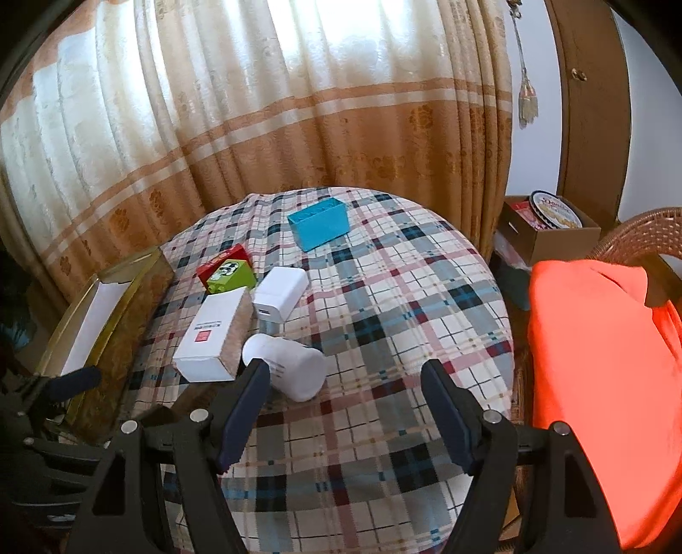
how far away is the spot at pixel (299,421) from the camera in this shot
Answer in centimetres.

approx. 15.2 centimetres

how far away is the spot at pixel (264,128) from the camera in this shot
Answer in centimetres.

approx. 50.5 centimetres

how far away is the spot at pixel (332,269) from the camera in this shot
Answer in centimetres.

approx. 26.4 centimetres

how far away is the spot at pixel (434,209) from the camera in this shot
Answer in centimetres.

approx. 79.1 centimetres

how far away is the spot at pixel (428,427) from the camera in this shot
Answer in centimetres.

approx. 12.7 centimetres

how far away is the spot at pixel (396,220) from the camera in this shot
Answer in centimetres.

approx. 29.8 centimetres

